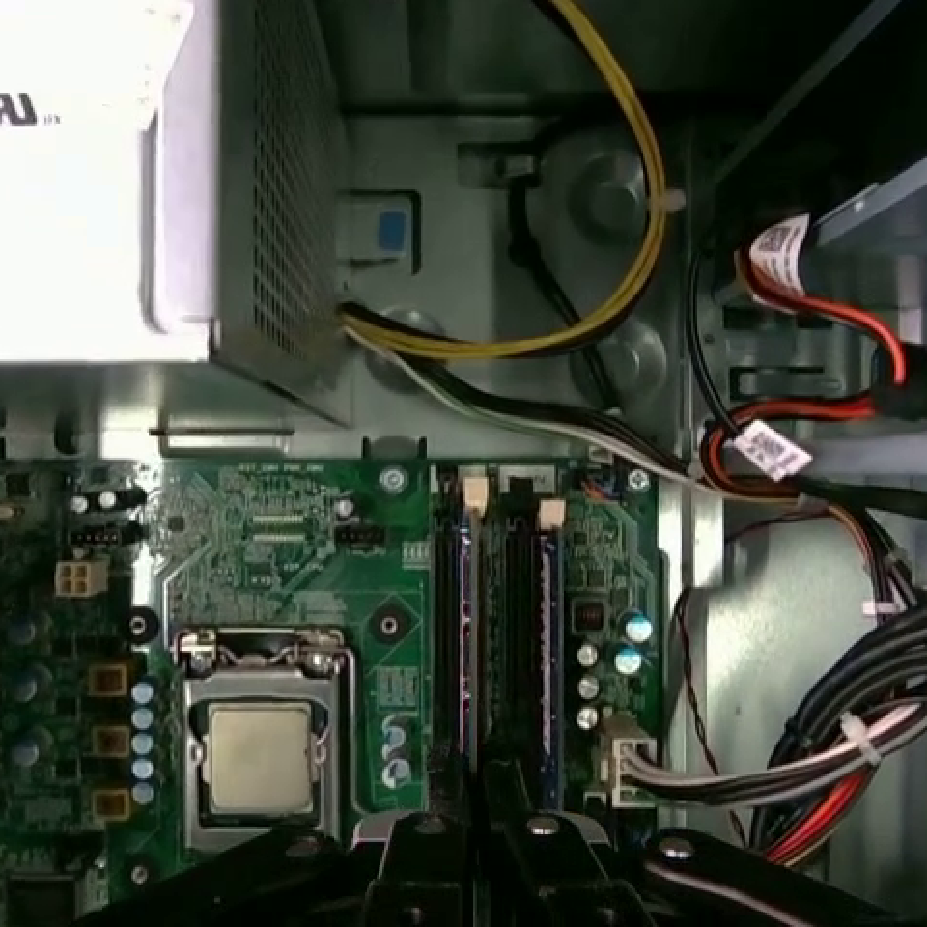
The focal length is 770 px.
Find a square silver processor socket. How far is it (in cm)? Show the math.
Position in the image: (257, 771)
Edges: (258, 703), (258, 815)
Size in pixels = 815 - 703 = 112 px
True size ≈ 3.3 cm
Depth = focal length * true size / size in pixels = 770 * 3.3 / 112 = 22.7 cm
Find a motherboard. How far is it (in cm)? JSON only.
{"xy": [120, 671], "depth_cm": 22.0}
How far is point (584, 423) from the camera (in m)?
0.225
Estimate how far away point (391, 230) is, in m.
0.238
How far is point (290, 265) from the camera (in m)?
0.135
